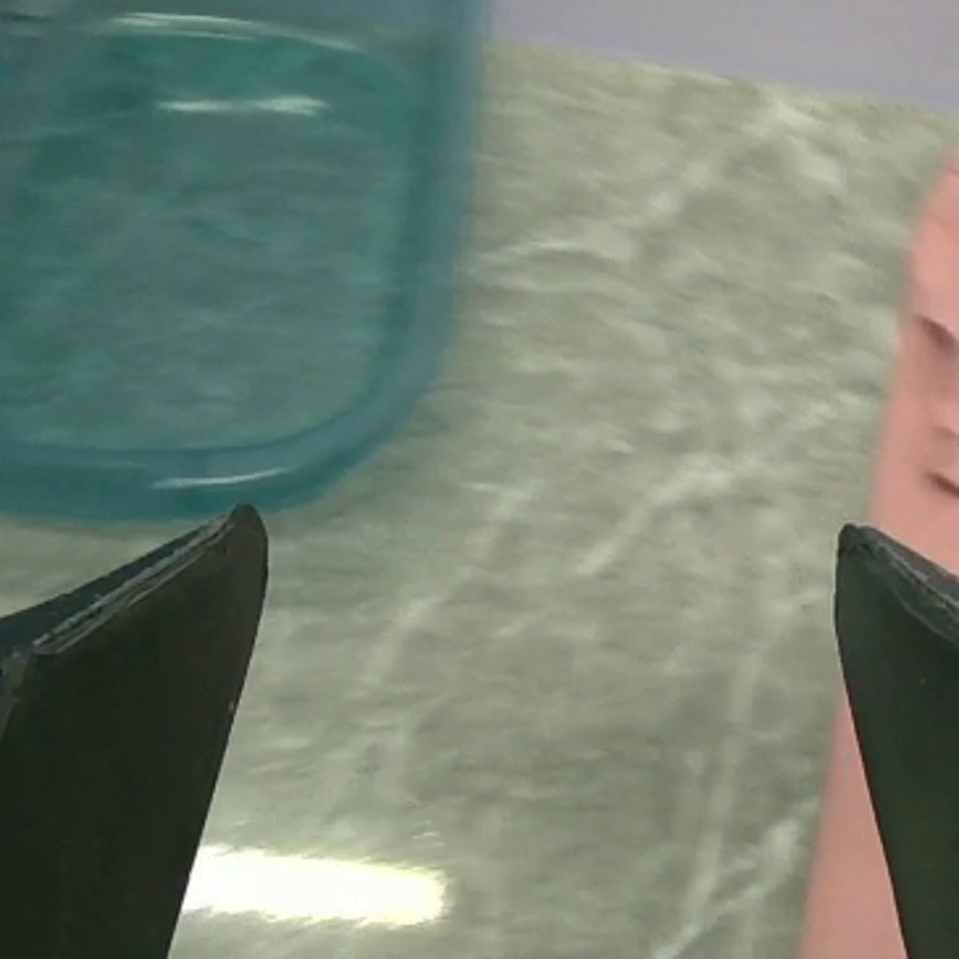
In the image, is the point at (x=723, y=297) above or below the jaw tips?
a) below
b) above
b
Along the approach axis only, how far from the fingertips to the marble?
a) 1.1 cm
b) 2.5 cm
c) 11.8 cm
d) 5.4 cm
d
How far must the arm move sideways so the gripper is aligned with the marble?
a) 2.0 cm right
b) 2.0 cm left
b
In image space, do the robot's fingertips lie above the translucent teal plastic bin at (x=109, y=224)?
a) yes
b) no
b
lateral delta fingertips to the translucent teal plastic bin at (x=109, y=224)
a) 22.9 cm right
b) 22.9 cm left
b
